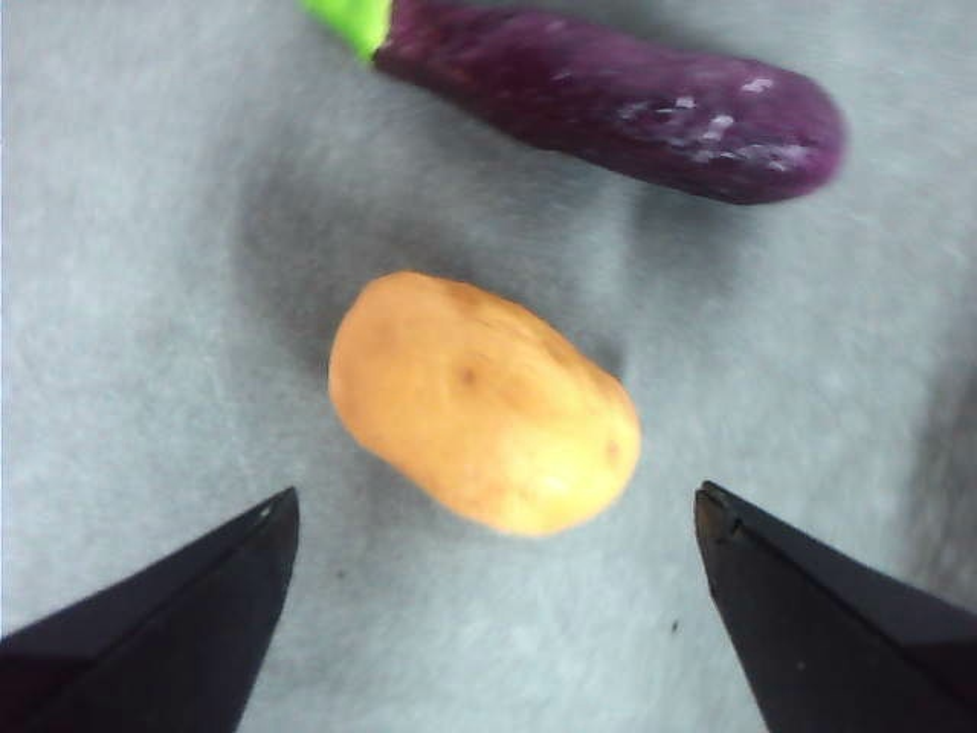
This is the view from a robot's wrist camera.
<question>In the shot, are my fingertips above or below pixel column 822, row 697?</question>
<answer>Above</answer>
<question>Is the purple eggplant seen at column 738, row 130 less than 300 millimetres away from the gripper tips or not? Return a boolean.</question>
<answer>True</answer>
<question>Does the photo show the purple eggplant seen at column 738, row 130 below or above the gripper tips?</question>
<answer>Above</answer>
